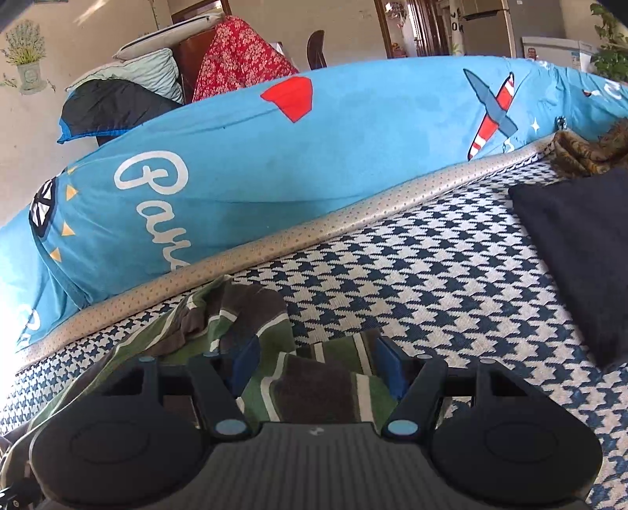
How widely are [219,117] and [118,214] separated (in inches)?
5.96

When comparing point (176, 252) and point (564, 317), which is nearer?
point (564, 317)

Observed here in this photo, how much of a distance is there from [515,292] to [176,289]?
12.38 inches

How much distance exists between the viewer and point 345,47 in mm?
2660

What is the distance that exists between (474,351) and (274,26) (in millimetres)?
3655

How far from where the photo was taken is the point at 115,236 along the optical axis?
0.27 meters

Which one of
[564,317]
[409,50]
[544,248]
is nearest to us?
[564,317]

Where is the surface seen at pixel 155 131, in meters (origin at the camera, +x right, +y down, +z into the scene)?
(-0.176, -0.155, 0.259)

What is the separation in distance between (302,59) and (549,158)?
5.621ft

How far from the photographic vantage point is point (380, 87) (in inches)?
11.62

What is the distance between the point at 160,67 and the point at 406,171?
1048 mm

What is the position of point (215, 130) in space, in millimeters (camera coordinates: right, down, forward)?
(-105, -150, 270)

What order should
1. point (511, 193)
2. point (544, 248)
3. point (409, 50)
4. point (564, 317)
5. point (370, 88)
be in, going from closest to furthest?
point (564, 317), point (544, 248), point (511, 193), point (370, 88), point (409, 50)

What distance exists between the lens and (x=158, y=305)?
10.94 inches

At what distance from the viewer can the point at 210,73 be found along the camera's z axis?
2.846 feet

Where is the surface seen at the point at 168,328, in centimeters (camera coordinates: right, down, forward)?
(-12.7, 4.8, 22.6)

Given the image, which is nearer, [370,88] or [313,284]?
[313,284]

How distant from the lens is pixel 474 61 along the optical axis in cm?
31.3

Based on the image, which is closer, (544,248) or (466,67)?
(544,248)

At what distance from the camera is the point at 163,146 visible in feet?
0.85

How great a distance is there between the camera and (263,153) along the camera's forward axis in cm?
28.9

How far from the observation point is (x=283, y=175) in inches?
11.85

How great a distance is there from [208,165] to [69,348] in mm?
284
